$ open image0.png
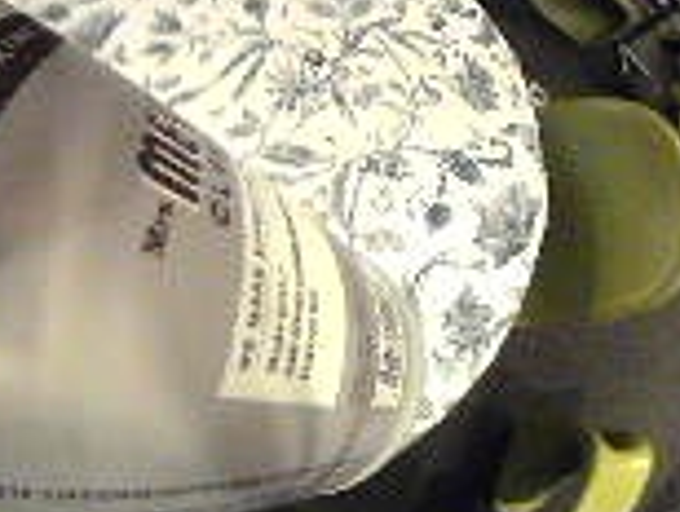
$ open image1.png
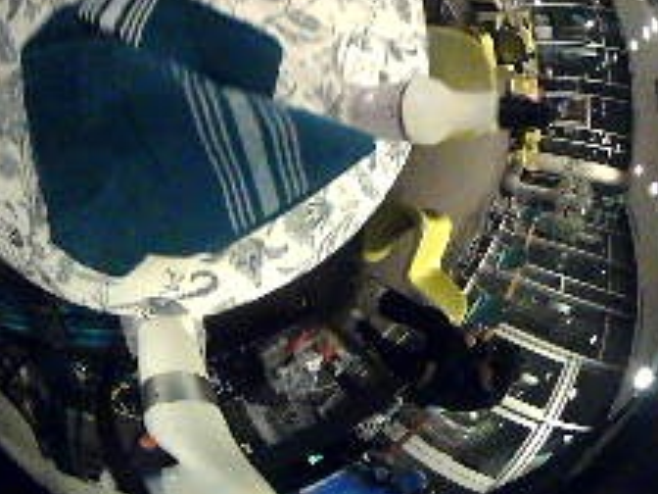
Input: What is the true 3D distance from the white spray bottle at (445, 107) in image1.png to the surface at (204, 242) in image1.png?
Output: Roughly 279 mm.
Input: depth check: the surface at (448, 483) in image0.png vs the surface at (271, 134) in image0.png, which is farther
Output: The surface at (448, 483) in image0.png.
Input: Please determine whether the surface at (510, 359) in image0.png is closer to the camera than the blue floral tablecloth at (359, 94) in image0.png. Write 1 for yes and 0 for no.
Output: 0
